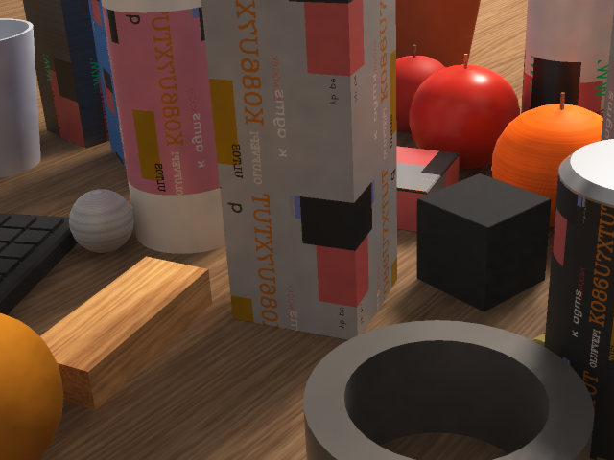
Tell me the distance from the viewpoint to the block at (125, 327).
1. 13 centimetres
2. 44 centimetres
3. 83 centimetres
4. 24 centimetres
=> 2
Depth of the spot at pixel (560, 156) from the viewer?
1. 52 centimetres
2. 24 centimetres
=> 1
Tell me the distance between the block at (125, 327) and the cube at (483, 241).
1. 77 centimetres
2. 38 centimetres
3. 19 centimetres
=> 3
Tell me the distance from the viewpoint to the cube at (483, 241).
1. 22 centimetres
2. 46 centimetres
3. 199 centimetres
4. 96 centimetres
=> 2
